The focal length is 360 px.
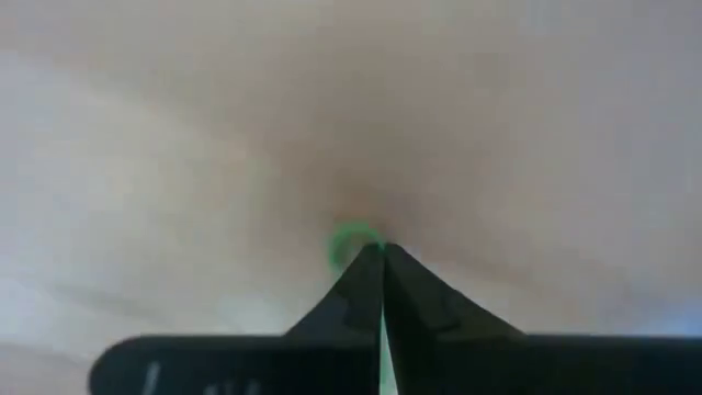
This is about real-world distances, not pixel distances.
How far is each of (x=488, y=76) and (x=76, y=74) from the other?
0.11 meters

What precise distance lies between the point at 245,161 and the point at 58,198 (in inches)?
2.28

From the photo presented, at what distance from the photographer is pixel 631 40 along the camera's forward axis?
0.315 feet

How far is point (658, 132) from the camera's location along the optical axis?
0.10 m

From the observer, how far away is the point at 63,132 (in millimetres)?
99

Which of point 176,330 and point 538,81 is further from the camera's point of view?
point 176,330

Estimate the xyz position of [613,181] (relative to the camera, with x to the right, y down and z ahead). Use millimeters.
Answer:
(83, -5, 110)

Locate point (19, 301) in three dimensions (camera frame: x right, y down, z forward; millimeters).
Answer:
(-110, 35, 118)

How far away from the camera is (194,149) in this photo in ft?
0.34

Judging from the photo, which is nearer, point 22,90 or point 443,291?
point 443,291

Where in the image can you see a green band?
(349, 241)

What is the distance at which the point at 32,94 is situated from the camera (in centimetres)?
9.6

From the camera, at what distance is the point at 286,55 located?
0.09 m

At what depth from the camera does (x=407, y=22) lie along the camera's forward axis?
0.09 metres

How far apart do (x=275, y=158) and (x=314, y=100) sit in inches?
0.79

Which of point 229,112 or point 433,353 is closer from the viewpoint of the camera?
point 433,353

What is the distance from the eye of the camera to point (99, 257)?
0.372 feet

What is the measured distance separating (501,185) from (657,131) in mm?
48
